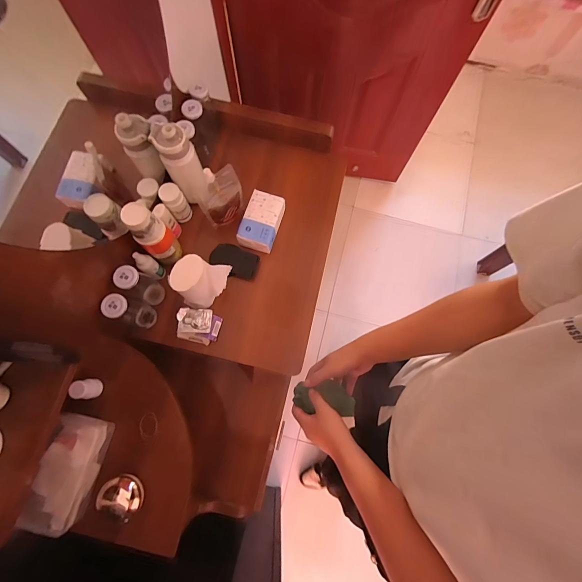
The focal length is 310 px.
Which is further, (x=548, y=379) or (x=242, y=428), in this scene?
(x=242, y=428)

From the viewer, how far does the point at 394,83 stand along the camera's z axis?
1.173 metres

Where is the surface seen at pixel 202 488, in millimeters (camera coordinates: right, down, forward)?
(-222, 496, 790)

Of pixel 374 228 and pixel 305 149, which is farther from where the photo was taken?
pixel 374 228

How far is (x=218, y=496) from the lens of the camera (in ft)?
2.592

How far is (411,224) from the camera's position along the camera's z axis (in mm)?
1629

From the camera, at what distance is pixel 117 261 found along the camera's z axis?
0.680m

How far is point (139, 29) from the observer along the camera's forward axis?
114.7 centimetres

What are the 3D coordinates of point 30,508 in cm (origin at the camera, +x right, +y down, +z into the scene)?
(-44.8, 37.4, 54.1)

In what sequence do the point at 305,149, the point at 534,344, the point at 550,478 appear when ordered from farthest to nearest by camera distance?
the point at 305,149, the point at 534,344, the point at 550,478

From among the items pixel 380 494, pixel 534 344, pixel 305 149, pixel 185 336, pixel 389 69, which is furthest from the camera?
pixel 389 69

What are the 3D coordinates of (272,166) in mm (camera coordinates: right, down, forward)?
(-54, -368, 931)

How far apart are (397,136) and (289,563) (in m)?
1.835

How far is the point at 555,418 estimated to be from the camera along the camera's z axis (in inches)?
9.83

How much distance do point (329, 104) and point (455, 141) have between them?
2.587ft

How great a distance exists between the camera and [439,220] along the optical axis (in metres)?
1.606

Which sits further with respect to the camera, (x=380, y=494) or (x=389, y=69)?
(x=389, y=69)

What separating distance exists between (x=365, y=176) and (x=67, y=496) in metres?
1.610

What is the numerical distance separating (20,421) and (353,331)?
3.912 ft

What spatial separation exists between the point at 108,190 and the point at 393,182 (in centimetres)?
132.4

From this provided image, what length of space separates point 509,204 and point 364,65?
1118 millimetres

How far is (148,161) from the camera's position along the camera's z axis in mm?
724

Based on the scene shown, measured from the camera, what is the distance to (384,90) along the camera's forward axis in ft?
3.943
